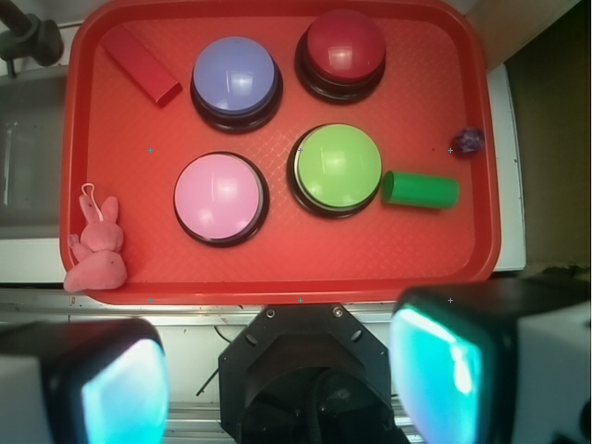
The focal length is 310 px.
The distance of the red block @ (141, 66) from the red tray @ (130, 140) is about 0.073 m.
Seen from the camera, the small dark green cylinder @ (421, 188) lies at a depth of 0.264 m.
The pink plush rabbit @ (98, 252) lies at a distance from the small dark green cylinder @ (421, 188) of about 0.288 m.
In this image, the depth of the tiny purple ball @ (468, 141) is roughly 0.274 m.
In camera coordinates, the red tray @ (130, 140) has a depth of 0.292 m.
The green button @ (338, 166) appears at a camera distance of 0.258 m.
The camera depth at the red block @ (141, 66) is 0.286 m.
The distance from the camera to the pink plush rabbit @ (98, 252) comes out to 0.261 m.
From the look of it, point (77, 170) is 0.279 m from the camera.
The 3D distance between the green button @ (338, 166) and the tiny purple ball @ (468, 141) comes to 0.130 m.
